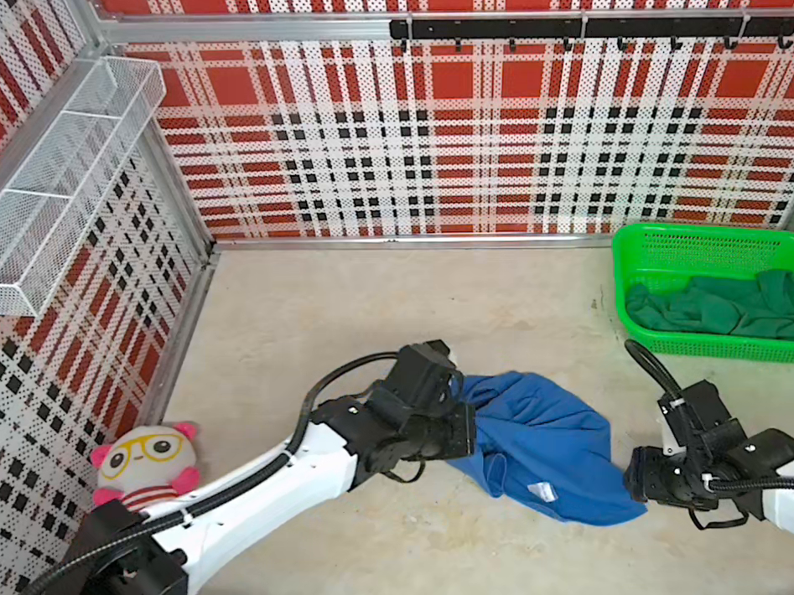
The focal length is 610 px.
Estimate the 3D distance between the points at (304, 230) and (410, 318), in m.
0.336
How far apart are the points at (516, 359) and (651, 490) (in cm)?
36.7
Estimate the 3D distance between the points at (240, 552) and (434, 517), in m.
0.431
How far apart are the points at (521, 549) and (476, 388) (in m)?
0.252
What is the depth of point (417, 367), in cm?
63.7
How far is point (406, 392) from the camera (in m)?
0.638
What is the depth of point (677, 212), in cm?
124.2
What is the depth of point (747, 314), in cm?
101.7
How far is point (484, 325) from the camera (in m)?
1.115
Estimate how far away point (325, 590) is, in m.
0.822
